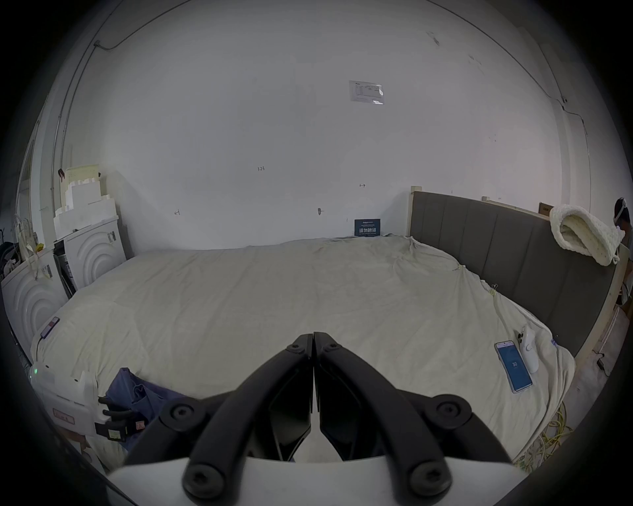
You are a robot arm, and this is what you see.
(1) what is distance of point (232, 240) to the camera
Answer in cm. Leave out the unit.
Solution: 115.3
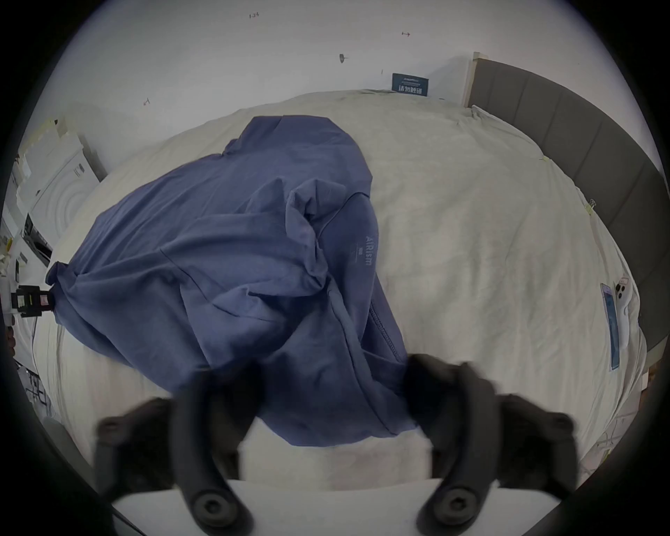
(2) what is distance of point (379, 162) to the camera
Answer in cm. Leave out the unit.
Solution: 23.5
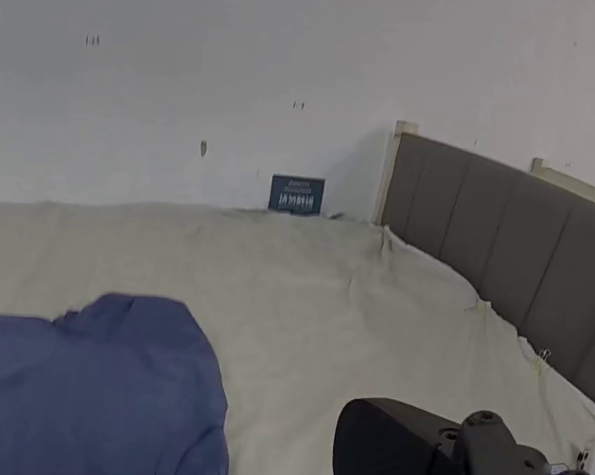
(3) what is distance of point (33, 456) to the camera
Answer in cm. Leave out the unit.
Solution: 29.6
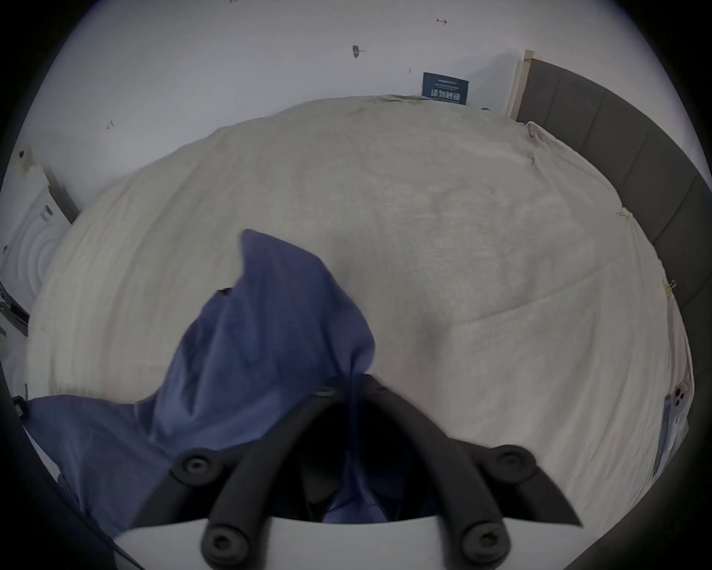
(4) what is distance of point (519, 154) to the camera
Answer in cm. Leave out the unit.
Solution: 28.0
